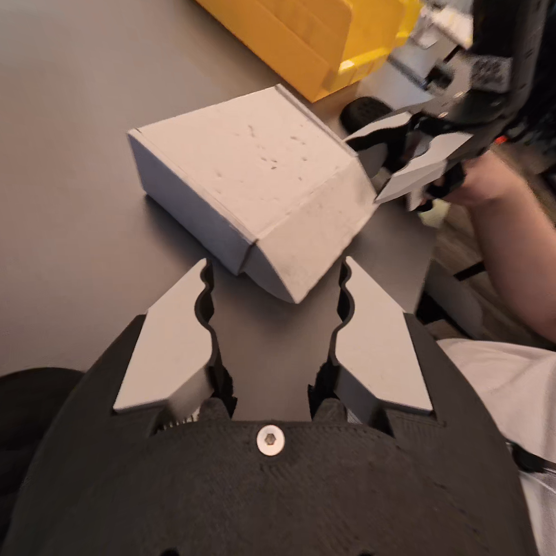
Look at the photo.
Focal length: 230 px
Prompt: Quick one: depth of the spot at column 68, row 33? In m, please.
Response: about 0.230 metres

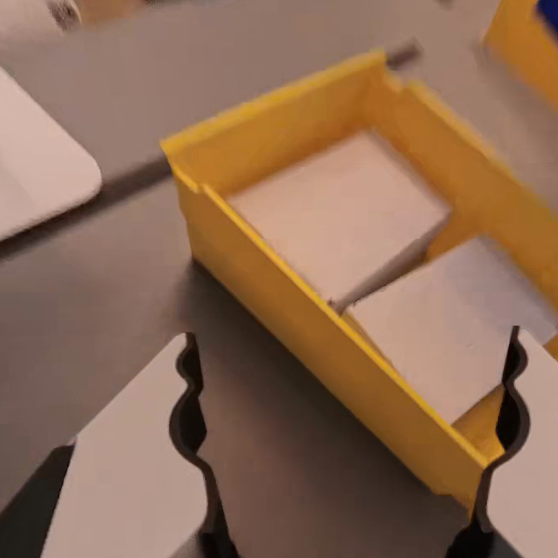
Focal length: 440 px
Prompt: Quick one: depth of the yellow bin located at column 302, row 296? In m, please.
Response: about 0.253 metres

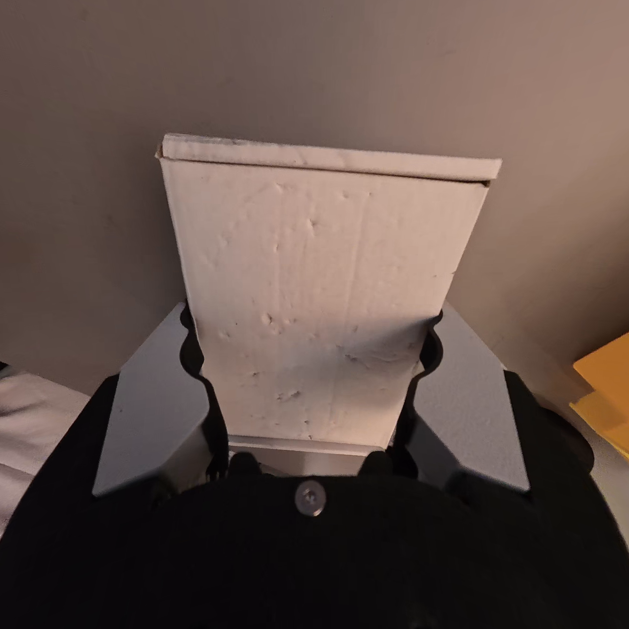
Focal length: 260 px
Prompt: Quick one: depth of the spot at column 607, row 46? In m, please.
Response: about 0.104 metres

